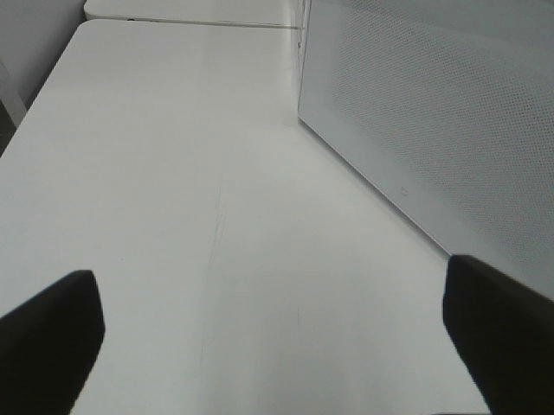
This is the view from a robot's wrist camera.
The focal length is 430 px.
Camera-to-white table located at 190,172 range? In mm, please. -> Approximately 484 mm.
If you stretched a string from the point at 182,350 straight to the white table located at 190,172, how long would it be? In mm, please. -> Approximately 201 mm.
Which is closer to where the photo was taken from, the point at 231,139 or the point at 480,20? -> The point at 480,20.
How far into the scene is the point at 182,350, counting from the camera? In mm, please. -> Approximately 352 mm.
How much distance separates the camera from the point at 447,143? In mm, please. -> Approximately 368 mm.
